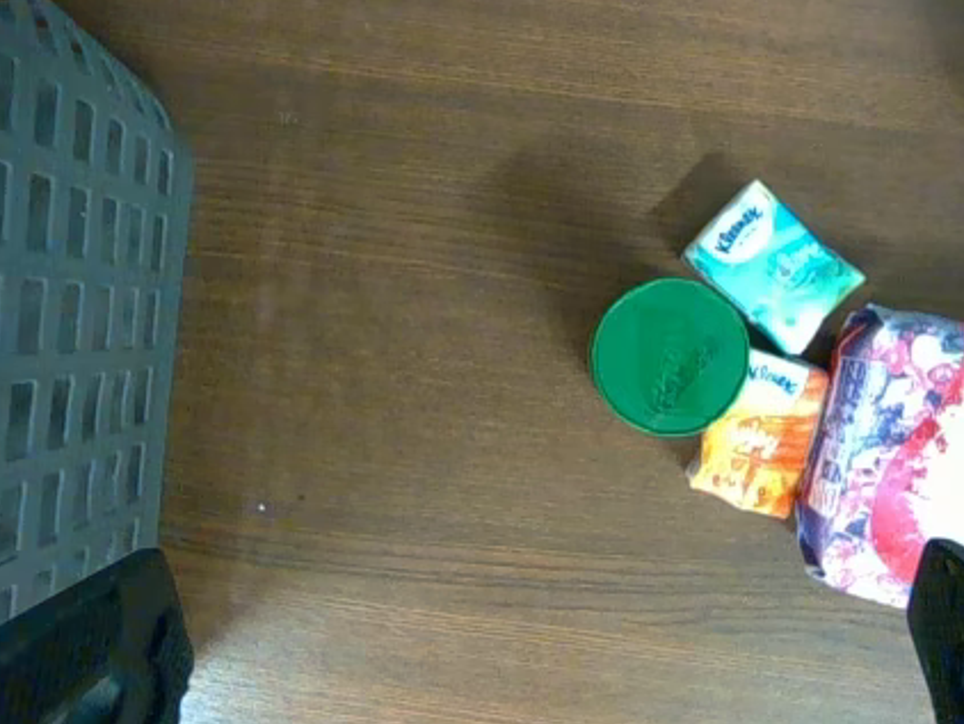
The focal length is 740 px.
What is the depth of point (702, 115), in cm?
39.6
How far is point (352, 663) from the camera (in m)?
0.396
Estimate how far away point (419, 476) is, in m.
0.397
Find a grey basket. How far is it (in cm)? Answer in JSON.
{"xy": [7, 163], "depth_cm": 24.2}
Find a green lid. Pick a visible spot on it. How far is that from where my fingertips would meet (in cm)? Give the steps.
Where the fingertips would meet: at (543, 586), depth ≈ 9.5 cm
Green lid: at (672, 348), depth ≈ 31.0 cm
Forward = object depth − fingertip depth = 31.0 − 9.5 = 21.5 cm
Right of the fingertips ≈ 5.2 cm
Down from the fingertips ≈ -2.4 cm
Distance = √(forward² + right² + down²) = √(21.5² + 5.2² + (-2.4)²) = 22.2 cm
